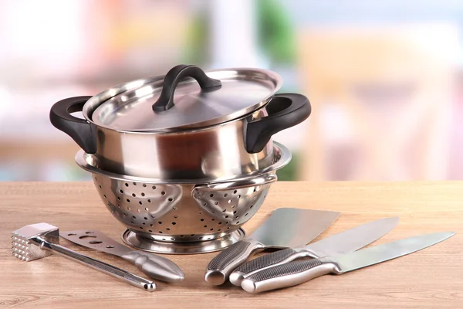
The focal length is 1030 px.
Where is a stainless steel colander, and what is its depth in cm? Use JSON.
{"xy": [184, 205], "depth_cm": 114.4}
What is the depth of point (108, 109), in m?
1.213
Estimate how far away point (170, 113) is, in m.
1.152
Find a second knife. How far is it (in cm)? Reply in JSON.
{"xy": [319, 248], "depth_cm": 119.2}
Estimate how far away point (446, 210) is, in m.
1.354
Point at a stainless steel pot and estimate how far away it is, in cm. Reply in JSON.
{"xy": [187, 123], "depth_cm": 110.9}
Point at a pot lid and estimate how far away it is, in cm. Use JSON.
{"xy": [184, 99], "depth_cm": 119.1}
